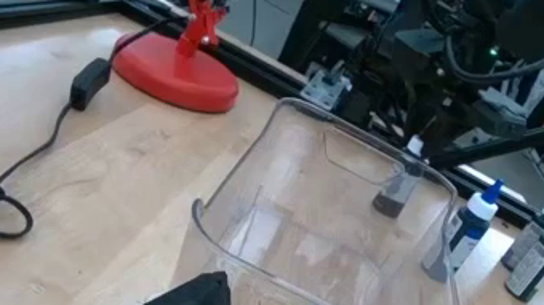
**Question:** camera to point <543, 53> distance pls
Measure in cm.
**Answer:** 41.1 centimeters.

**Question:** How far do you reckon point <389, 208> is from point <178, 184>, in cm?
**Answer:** 18.5 centimeters.

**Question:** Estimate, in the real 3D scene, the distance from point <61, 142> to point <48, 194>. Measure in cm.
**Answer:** 7.2 centimeters.

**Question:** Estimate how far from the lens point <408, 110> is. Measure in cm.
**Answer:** 54.3 centimeters.

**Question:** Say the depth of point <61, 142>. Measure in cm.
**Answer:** 44.5 centimeters.

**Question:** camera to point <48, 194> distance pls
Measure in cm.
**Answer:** 38.4 centimeters.

